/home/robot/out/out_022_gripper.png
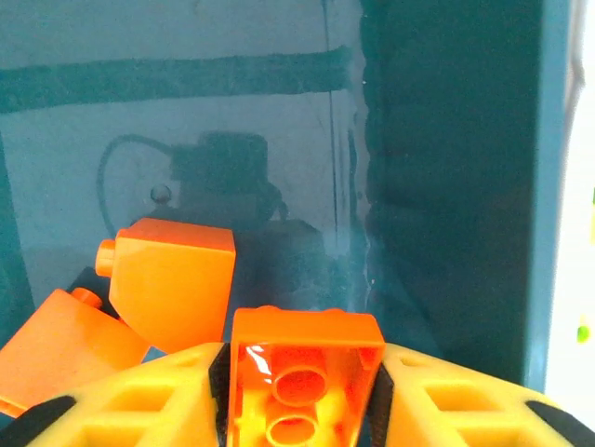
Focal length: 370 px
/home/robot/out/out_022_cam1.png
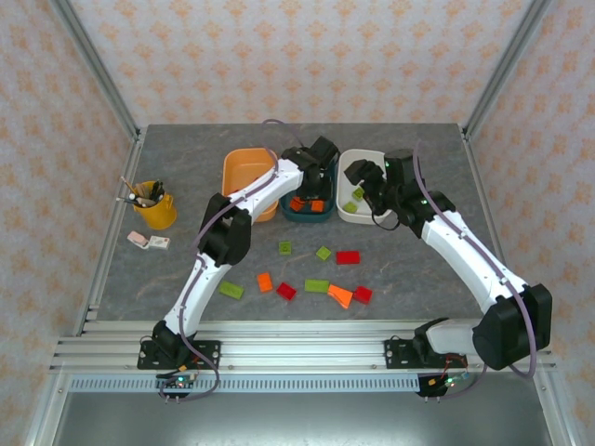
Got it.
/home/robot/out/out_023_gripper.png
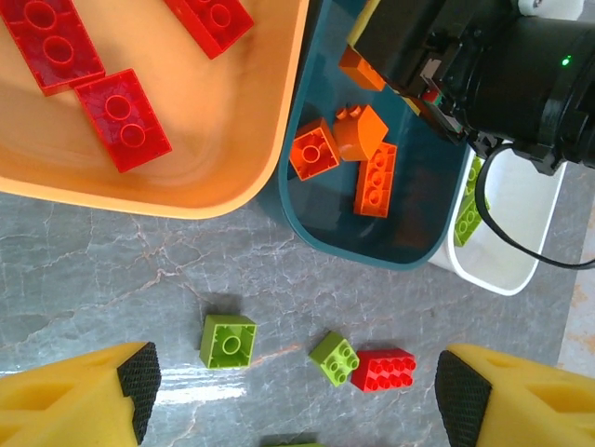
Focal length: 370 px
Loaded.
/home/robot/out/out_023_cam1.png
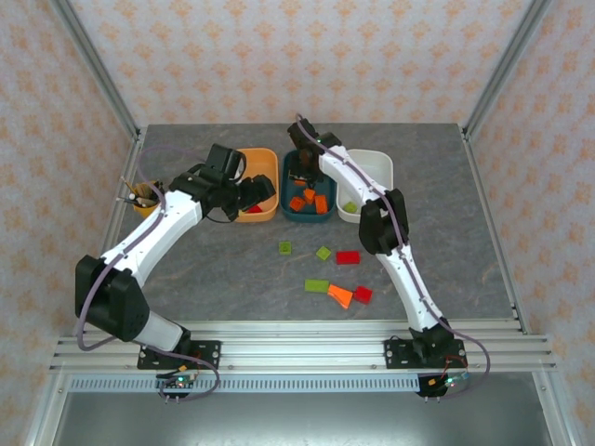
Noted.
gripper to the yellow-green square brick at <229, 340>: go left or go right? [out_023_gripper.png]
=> left
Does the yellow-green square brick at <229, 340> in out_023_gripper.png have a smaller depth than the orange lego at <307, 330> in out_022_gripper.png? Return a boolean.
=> false
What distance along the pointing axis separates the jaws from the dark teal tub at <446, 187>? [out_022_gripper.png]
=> 1 inch
